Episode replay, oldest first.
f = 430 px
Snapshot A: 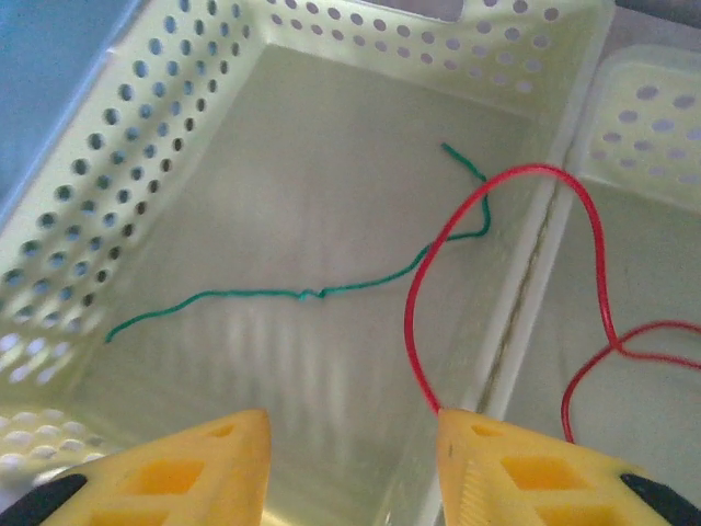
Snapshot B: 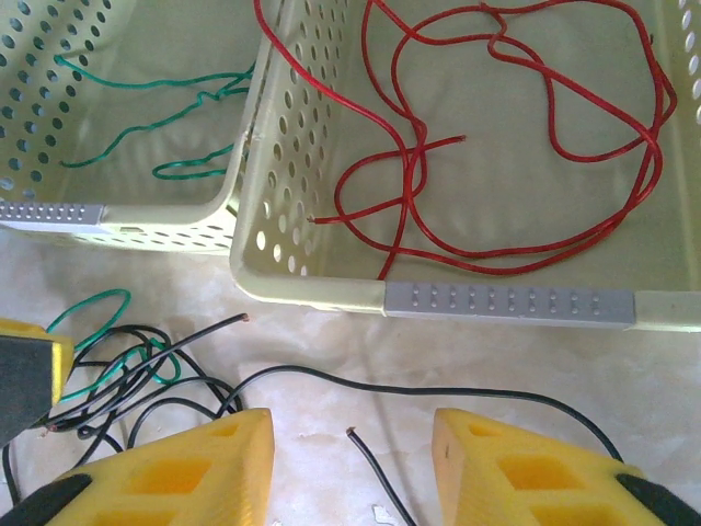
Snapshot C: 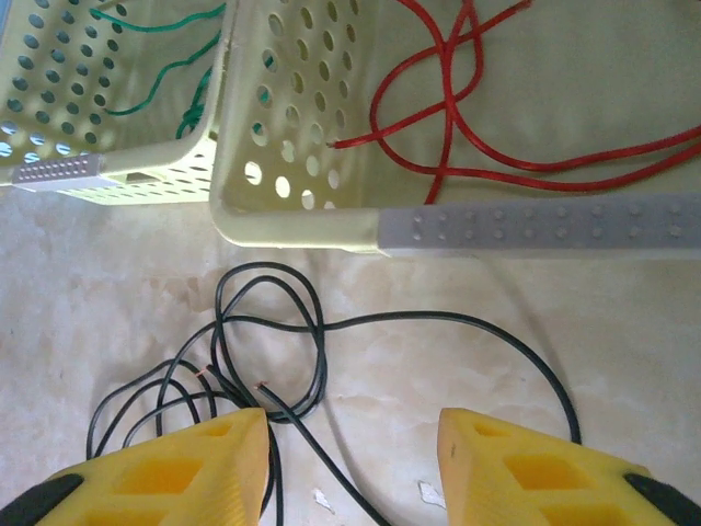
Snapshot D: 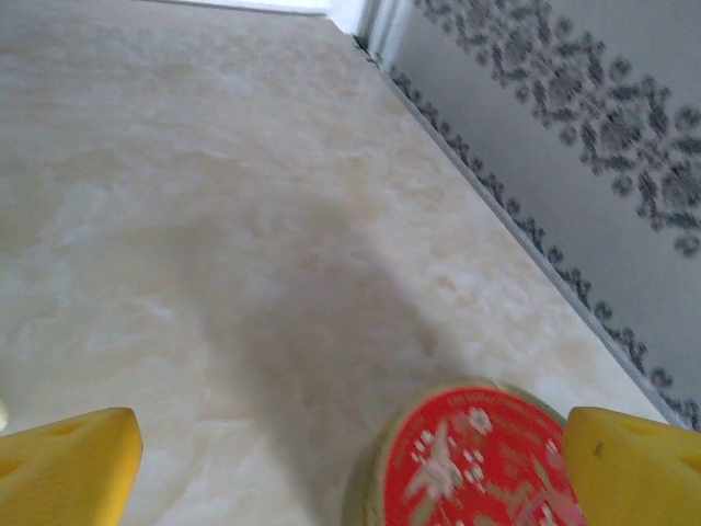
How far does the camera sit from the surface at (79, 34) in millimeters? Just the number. 318
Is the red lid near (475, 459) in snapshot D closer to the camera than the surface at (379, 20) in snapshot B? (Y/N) Y
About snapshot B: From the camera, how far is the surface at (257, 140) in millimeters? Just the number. 190
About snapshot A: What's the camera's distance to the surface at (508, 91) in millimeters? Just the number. 248
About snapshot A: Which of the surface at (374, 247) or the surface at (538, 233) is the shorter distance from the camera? surface at (538, 233)
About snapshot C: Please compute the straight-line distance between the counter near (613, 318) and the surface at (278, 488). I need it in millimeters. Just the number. 162
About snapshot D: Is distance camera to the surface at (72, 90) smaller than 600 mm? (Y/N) Y
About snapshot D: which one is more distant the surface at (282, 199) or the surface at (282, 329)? surface at (282, 199)
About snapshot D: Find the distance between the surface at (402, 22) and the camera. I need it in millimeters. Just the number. 479
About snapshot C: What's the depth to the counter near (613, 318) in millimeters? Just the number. 151
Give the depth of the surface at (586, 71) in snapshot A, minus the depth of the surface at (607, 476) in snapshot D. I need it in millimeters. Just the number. 94
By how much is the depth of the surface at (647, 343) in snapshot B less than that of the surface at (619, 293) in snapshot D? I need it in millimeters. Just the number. 125
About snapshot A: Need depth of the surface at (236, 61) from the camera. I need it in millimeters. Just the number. 279
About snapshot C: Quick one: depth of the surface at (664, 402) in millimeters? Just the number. 140
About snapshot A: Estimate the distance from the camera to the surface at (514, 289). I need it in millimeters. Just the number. 153
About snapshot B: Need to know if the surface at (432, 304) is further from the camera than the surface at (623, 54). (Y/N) N
